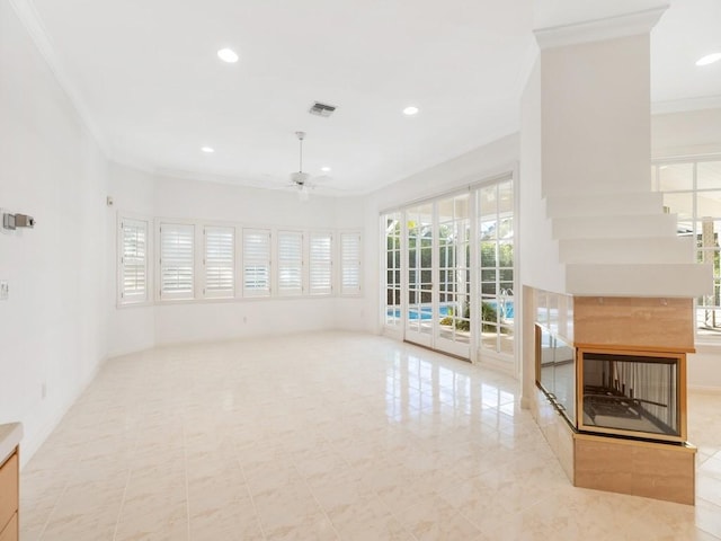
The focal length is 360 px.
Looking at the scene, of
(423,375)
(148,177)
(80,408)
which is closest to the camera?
(80,408)

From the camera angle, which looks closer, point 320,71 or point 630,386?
point 630,386

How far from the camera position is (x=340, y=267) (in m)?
7.78

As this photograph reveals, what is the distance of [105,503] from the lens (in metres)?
2.07

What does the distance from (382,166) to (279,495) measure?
16.4ft

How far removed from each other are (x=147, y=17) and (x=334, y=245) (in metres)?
5.47

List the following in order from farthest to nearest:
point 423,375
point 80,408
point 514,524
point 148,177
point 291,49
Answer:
1. point 148,177
2. point 423,375
3. point 80,408
4. point 291,49
5. point 514,524

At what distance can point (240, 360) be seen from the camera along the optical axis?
17.3 ft

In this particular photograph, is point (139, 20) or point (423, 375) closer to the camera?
point (139, 20)

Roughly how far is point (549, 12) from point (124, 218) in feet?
19.2

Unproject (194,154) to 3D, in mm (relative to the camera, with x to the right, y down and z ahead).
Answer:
(-2479, -1723, 5359)

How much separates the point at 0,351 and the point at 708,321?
20.6 ft

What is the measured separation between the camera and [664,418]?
219cm

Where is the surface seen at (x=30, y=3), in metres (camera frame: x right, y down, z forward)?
(-2.17, -1.76, 2.37)

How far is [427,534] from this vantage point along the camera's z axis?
1.83 m

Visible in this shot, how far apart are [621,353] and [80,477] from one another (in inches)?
138

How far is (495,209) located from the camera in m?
4.74

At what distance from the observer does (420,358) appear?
5.35 metres

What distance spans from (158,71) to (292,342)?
15.0ft

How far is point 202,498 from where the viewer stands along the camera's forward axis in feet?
6.93

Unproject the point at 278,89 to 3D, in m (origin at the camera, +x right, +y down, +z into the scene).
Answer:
(-0.78, -1.73, 3.45)

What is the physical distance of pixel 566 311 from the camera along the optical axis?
7.79ft
